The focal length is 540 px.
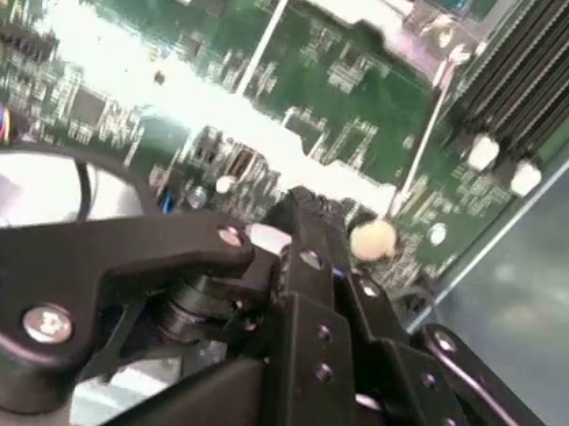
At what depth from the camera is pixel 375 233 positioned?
0.22 meters

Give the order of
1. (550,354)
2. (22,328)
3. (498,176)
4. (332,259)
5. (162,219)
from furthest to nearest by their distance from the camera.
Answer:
1. (498,176)
2. (550,354)
3. (332,259)
4. (162,219)
5. (22,328)

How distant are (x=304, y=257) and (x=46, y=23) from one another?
0.427ft

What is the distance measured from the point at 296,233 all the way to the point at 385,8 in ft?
0.29

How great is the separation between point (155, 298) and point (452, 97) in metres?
0.14

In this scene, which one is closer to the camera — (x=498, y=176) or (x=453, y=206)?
(x=498, y=176)

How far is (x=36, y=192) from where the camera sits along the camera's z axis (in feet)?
0.76

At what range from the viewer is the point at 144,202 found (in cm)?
19.5

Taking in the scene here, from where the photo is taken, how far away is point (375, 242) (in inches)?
8.83

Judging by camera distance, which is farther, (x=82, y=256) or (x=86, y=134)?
(x=86, y=134)

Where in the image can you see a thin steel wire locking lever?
(436, 105)

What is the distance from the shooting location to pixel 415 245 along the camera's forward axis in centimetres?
23.2

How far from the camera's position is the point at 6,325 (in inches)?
2.47

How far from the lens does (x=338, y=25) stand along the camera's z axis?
188 mm

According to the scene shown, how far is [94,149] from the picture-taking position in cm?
20.9

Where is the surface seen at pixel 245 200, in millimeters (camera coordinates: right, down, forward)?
(-16, -5, 221)

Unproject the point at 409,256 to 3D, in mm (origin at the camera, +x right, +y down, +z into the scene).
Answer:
(54, 19, 235)

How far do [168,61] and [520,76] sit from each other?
0.405 feet
